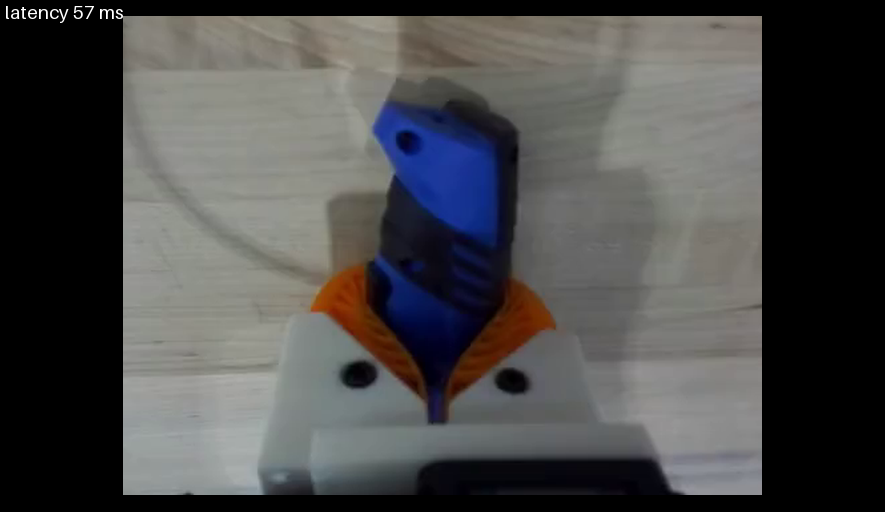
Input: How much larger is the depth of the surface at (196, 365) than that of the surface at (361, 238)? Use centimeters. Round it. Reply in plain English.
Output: Just about 3 centimeters.
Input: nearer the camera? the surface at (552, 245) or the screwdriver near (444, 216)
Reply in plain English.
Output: The screwdriver near (444, 216) is in front.
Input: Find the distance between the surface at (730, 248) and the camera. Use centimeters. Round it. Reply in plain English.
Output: Its depth is about 21 centimeters.
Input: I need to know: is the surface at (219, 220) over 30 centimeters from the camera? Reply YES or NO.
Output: NO.
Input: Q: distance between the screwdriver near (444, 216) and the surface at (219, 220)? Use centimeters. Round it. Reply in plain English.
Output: Roughly 9 centimeters.
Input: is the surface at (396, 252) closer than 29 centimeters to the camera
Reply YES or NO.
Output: YES.
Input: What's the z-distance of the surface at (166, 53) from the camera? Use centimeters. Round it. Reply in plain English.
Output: It's 15 centimeters away.
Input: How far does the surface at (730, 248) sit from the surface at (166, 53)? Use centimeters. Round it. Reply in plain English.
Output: Roughly 22 centimeters in a straight line.
